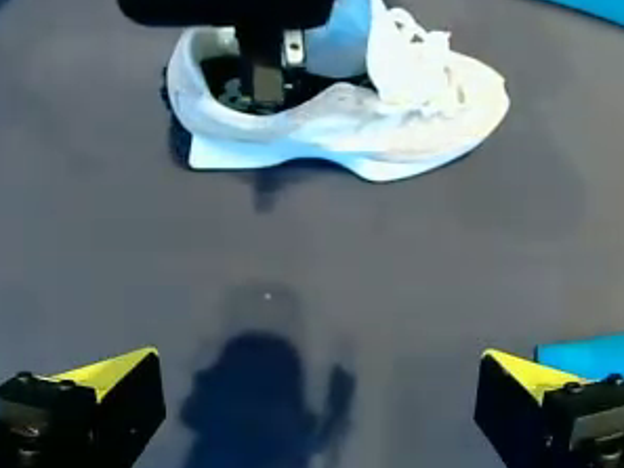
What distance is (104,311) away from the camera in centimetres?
33.9

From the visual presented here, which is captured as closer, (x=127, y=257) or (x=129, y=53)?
(x=127, y=257)

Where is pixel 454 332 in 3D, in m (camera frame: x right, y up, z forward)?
(0.123, -0.087, 0.364)

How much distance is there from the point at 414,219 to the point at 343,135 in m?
0.109

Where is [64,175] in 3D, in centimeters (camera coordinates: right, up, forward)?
(-22.5, 4.9, 35.5)

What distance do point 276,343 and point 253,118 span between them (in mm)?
176

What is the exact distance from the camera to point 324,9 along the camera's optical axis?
19.5 centimetres

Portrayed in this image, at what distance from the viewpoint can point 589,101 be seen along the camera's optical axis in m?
0.422

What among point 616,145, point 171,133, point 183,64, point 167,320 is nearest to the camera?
point 183,64

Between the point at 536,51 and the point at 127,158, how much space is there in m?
0.447

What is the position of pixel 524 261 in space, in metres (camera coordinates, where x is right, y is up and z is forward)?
(0.198, -0.028, 0.381)

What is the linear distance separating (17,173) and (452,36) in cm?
46.0

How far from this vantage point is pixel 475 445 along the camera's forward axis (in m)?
0.347

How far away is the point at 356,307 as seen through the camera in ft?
1.182

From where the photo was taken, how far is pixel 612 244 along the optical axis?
15.49 inches

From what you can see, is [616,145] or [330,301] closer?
[330,301]

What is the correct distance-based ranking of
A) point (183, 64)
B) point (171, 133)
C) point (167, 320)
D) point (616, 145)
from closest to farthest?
point (183, 64)
point (167, 320)
point (171, 133)
point (616, 145)

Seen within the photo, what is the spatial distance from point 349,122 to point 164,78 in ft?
0.636

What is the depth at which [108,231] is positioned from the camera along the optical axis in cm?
35.1

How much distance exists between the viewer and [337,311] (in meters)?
0.358

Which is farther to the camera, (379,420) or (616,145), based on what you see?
(616,145)

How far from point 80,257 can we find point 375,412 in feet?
0.919

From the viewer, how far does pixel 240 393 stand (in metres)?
0.339
